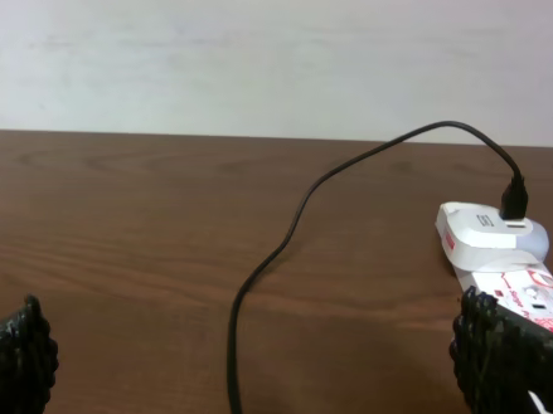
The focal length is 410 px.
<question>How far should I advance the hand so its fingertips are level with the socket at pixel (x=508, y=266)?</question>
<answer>About 18.7 centimeters.</answer>
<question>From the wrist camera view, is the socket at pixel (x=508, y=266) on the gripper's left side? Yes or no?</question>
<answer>No.</answer>
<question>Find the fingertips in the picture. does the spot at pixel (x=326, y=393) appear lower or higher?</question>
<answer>Lower.</answer>
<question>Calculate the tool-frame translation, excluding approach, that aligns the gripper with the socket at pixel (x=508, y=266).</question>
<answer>Right: 19.8 centimeters / down: 10.6 centimeters.</answer>
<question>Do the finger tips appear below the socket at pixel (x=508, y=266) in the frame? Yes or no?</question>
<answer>Yes.</answer>
